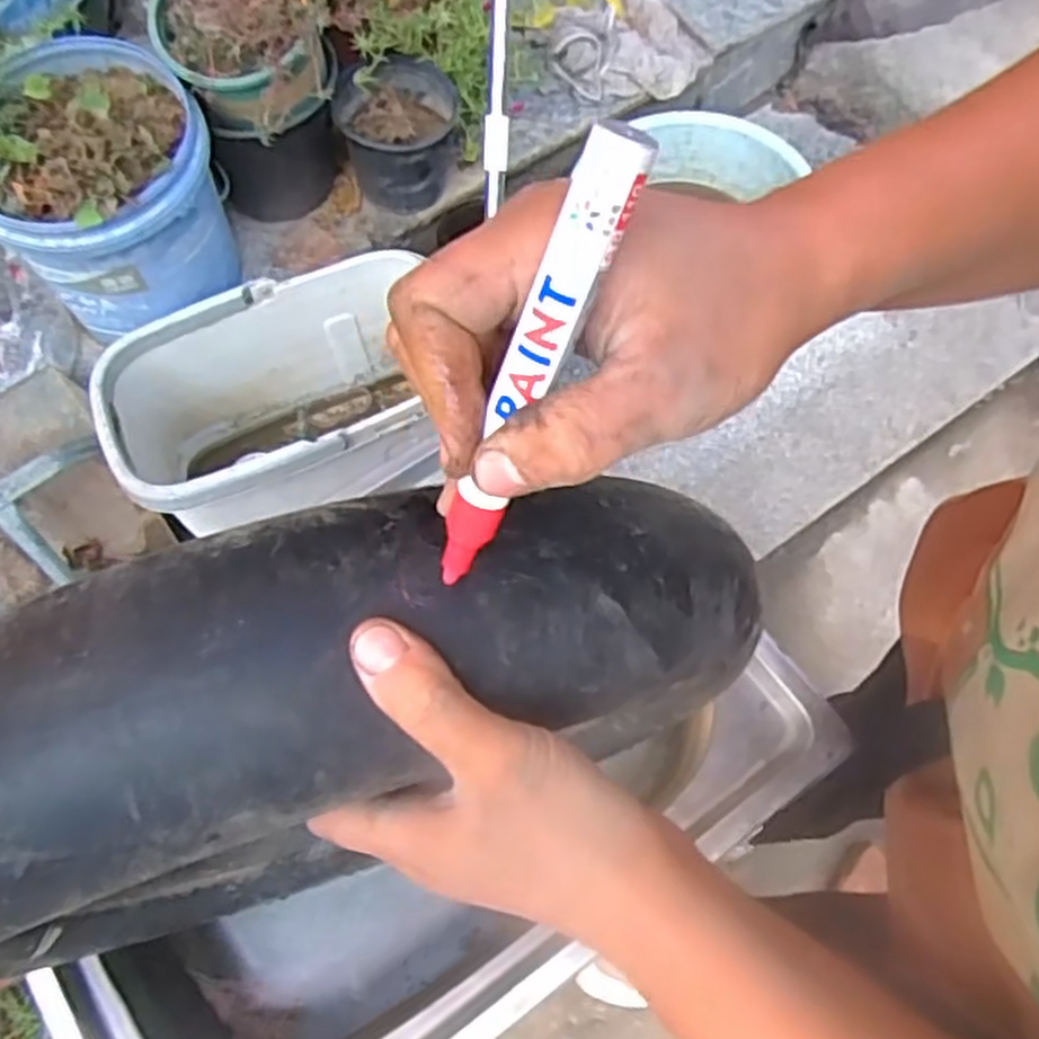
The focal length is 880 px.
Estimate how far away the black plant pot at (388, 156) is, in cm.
113.7
